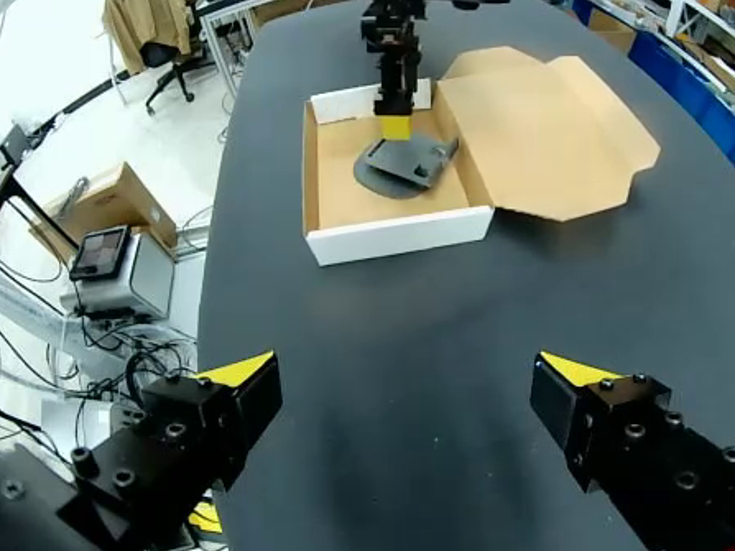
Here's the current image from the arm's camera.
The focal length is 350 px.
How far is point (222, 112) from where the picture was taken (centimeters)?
I'd estimate 179.8 centimeters.
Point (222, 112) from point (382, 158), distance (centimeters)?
193.2 centimeters
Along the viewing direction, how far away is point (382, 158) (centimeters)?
It's 31.7 centimeters away.
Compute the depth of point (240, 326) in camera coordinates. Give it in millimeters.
It's roughly 269 millimeters from the lens.
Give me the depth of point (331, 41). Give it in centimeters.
Its depth is about 50.4 centimeters.
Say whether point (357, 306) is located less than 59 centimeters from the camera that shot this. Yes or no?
Yes.
